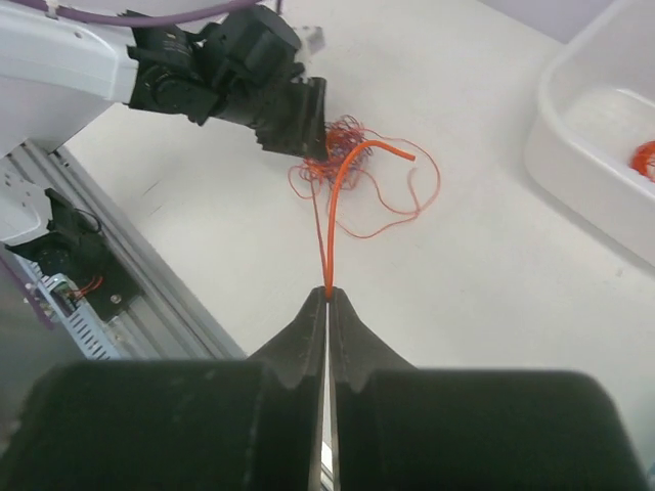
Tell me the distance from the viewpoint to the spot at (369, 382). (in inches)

1.3

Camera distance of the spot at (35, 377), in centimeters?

56.1

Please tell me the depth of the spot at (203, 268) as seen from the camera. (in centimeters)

59.5

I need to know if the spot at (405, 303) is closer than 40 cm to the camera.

no

